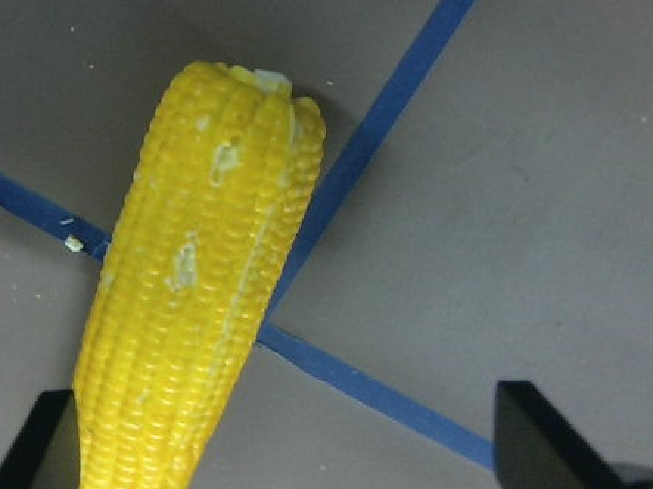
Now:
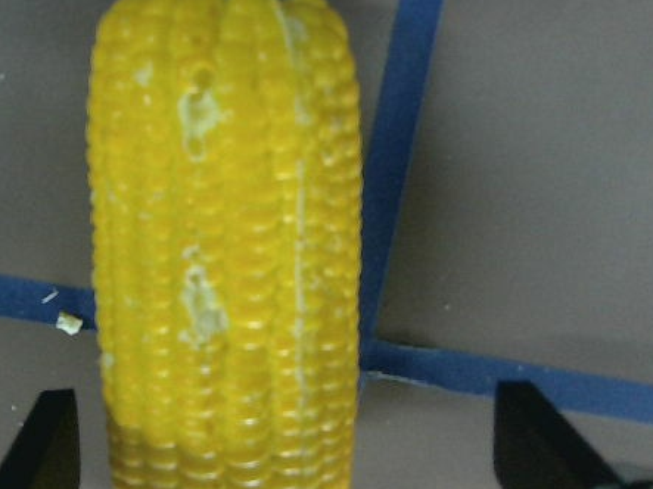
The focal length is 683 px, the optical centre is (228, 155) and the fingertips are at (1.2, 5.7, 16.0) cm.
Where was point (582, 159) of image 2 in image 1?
[440, 256]
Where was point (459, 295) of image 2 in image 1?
[332, 313]
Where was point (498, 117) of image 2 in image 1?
[399, 211]
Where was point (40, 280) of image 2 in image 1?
[64, 208]
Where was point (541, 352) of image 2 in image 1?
[370, 366]
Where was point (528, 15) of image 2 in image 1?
[442, 156]
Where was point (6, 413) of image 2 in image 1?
[9, 290]
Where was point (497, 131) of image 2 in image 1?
[395, 219]
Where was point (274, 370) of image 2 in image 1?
[211, 318]
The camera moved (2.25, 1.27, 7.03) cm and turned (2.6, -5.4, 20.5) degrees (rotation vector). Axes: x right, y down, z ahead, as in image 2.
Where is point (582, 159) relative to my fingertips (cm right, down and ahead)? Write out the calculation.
Same point in image 1: (440, 256)
Lens distortion: small
With the camera's turn undone = (440, 256) rotated by (-2.6, 5.4, -20.5) degrees = (542, 195)
Disparity in x = 542 - 582 = -40 px
Pixels from centre = 542 - 228 = 314 px
Depth = (focal length * move right - pixels from centre * move ahead) / disparity = (683 * 2.25 - 314 * 7.03) / (-40) = (1536.75 - 2207.42) / (-40) = -670.67 / (-40) = 16.8 cm
Right of the camera = (x - centre x) * depth / focal length = (582 - 228) * 16.8 / 683 = 8.7 cm
Down from the camera = (y - centre y) * depth / focal length = (159 - 155) * 16.8 / 683 = 0.1 cm
Offset = (right, down, depth) - fingertips = (8.7, 0.1, 16.8) - (1.2, 5.7, 16.0) = (7.5, -5.6, 0.8) cm
If I closed now, would that point be between the fingertips? no
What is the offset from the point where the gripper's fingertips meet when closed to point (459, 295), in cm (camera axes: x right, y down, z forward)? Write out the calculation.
Same point in image 1: (332, 313)
Lens distortion: small
With the camera's turn undone = (332, 313) rotated by (-2.6, 5.4, -20.5) degrees = (456, 290)
Disparity in y = 290 - 295 = -5 px, too small to triangulate
Depth ~ 16.5 cm
Right of the camera = (x - centre x) * depth / focal length = (459 - 228) * 16.5 / 683 = 5.6 cm
Down from the camera = (y - centre y) * depth / focal length = (295 - 155) * 16.5 / 683 = 3.4 cm
Offset = (right, down, depth) - fingertips = (5.6, 3.4, 16.5) - (1.2, 5.7, 16.0) = (4.4, -2.3, 0.5) cm
If I closed now, would that point be between the fingertips? no
